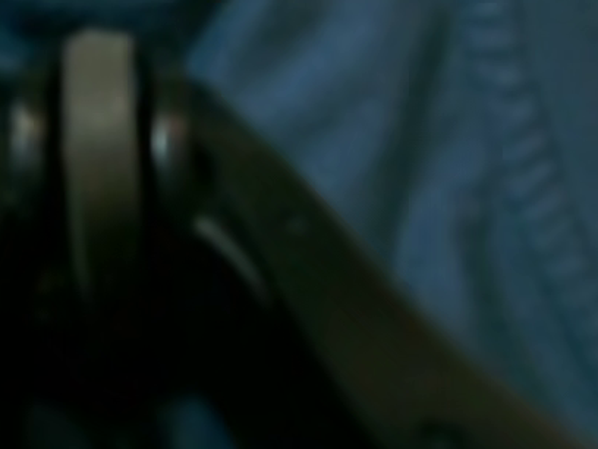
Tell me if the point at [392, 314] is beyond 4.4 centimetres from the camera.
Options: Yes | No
Yes
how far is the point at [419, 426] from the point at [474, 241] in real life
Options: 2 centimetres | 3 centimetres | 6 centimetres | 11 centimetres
6 centimetres
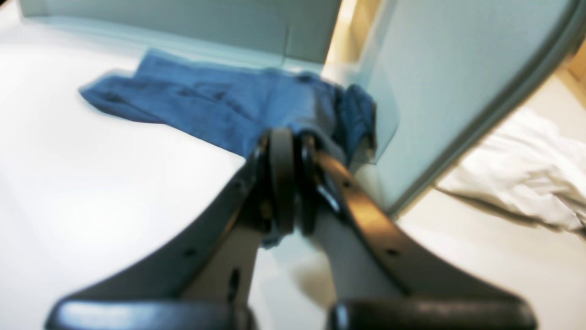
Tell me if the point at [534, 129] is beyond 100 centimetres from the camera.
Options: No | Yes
No
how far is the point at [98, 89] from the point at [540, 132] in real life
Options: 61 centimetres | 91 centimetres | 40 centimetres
91 centimetres
